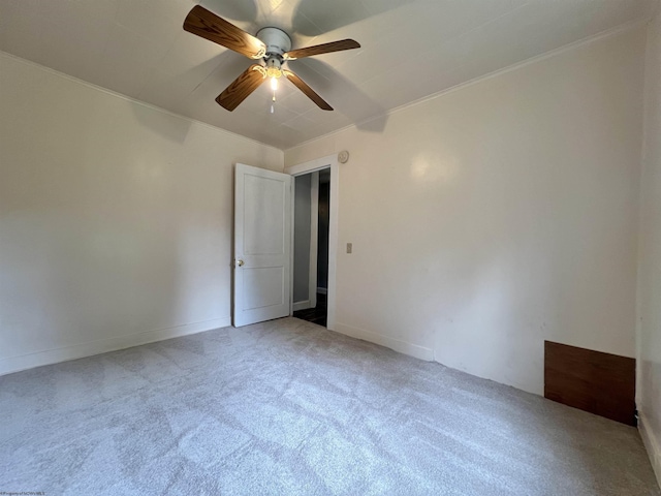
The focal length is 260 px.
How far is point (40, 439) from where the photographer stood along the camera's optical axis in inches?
56.2

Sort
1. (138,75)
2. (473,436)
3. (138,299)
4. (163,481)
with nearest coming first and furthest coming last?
(163,481) < (473,436) < (138,75) < (138,299)

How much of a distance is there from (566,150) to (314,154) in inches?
106

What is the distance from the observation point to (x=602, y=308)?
5.73 ft

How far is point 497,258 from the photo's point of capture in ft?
7.04

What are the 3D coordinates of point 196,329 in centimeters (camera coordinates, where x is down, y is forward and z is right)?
(101, 320, -166)

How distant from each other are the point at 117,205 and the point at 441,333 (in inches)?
137

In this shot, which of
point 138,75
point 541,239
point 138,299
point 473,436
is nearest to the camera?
point 473,436

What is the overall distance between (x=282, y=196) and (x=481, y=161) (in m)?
2.61

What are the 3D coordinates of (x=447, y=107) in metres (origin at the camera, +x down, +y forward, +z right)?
(-1.32, 2.44, 1.10)

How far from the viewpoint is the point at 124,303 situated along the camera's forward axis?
271 centimetres

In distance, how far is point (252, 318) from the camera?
3561mm

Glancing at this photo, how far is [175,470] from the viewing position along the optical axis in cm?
125

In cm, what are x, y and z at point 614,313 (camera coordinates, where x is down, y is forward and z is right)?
(43, 171, 188)

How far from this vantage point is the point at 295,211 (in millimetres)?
4434

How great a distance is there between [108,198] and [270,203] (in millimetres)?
1775

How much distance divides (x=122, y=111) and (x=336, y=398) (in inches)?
134

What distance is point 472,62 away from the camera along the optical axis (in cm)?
205

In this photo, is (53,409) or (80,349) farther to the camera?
(80,349)

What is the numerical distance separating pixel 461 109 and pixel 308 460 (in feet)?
9.46

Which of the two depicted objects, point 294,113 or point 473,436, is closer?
point 473,436

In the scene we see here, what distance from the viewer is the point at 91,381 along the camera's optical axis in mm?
2035
